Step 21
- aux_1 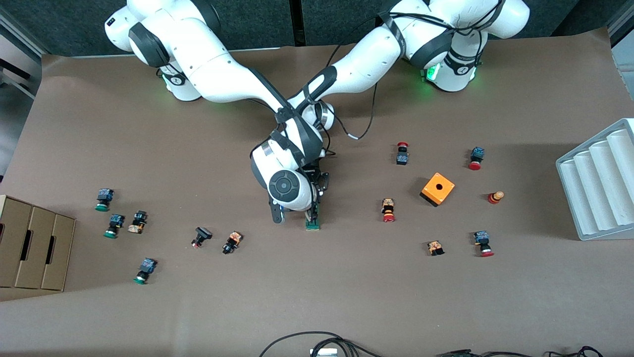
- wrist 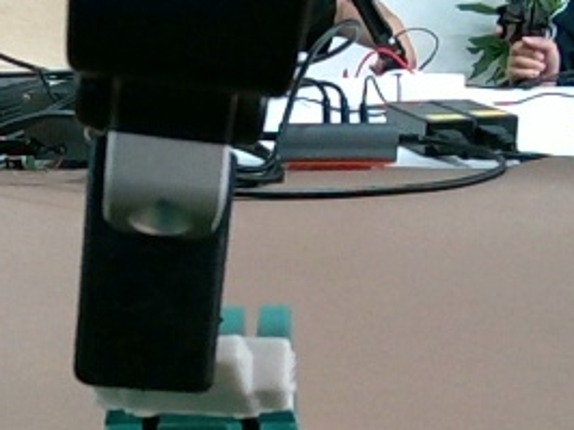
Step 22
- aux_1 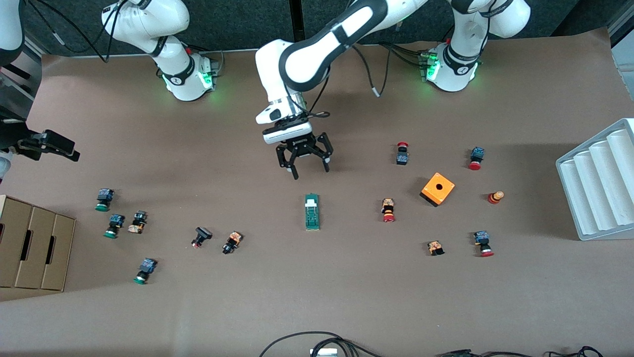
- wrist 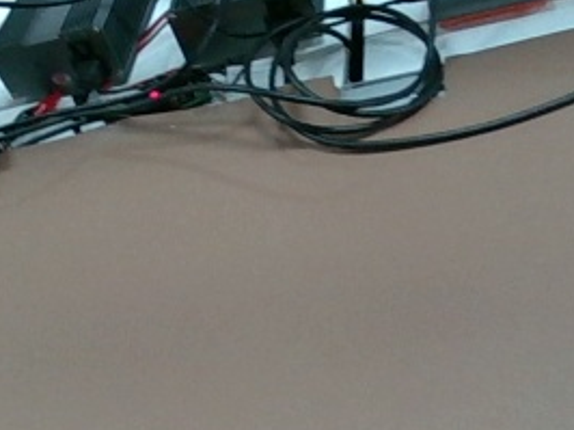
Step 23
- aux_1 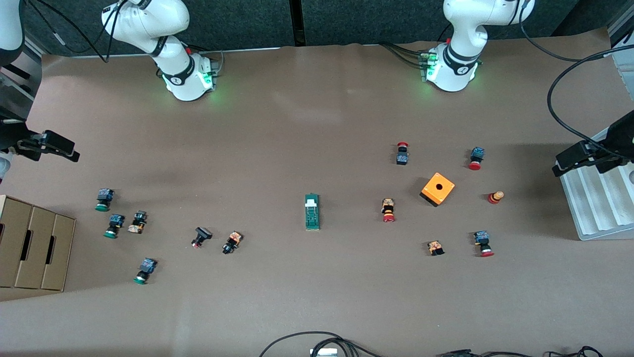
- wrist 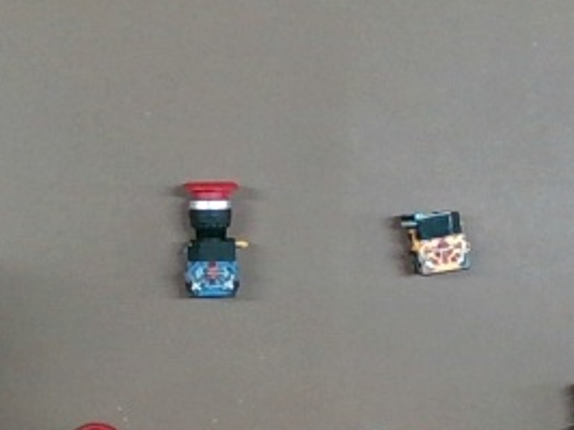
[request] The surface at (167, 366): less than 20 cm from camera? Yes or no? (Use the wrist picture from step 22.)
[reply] no
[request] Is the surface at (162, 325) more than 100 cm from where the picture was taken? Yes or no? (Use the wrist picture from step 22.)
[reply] no
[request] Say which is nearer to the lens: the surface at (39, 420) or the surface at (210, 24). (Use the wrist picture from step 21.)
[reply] I'd say the surface at (210, 24).
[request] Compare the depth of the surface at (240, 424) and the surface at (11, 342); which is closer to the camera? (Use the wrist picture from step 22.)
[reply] I'd say the surface at (240, 424).
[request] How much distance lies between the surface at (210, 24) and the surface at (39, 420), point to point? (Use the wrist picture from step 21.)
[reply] approx 16.7 cm
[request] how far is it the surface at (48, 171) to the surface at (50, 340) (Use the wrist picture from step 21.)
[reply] Just about 34.8 cm.
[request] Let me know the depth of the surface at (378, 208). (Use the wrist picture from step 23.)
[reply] 60.4 cm.
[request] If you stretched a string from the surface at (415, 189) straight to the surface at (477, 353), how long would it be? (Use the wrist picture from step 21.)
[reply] Just about 26.6 cm.
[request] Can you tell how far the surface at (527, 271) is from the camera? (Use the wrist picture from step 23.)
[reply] Looks like 61.4 cm.
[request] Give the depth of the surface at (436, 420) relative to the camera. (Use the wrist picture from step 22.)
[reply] That's 43.6 cm.
